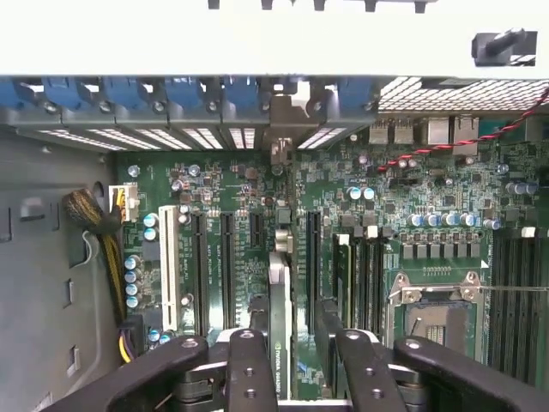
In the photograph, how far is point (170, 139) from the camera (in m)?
0.176

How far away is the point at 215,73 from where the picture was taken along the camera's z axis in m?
0.090

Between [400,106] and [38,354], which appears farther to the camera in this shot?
[400,106]

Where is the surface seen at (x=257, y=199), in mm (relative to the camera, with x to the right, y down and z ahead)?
(-11, -8, 242)

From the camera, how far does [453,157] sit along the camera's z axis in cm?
24.7

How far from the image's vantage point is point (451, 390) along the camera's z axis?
8.7cm

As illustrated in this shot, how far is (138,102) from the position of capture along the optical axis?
122 mm

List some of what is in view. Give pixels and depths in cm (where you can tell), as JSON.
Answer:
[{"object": "CPU socket", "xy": [428, 312], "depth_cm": 25.4}, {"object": "motherboard", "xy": [239, 257], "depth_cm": 24.4}, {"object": "gpu", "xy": [279, 339]}]

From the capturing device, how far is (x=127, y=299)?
0.239 metres

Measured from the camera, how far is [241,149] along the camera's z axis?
0.234 meters

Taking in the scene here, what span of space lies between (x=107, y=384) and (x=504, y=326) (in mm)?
288

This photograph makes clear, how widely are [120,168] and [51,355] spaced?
0.123 meters

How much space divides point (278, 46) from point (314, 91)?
43 millimetres

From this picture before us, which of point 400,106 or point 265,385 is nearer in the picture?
point 265,385

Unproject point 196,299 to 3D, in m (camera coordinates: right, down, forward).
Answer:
(-0.055, 0.064, 0.241)

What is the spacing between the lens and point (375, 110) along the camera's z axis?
136 mm

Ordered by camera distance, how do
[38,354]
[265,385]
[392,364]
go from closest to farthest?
[265,385], [392,364], [38,354]

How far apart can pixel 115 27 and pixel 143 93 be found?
0.119 ft
